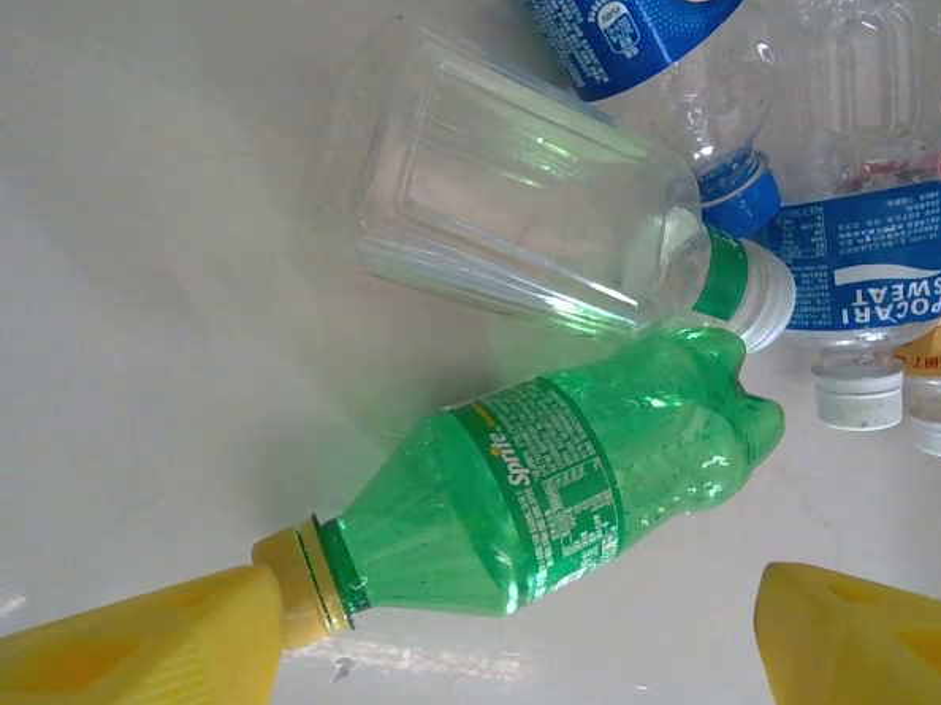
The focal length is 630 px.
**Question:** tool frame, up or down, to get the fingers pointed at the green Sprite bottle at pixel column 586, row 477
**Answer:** down

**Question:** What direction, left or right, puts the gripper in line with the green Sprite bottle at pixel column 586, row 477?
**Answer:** right

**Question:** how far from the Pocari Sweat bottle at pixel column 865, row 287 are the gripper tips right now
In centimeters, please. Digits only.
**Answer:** 17.4

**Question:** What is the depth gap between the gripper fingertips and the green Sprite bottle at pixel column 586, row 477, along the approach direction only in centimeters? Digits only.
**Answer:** 6.5

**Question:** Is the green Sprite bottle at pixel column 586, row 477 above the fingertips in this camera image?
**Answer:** yes

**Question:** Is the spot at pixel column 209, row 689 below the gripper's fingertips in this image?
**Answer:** yes

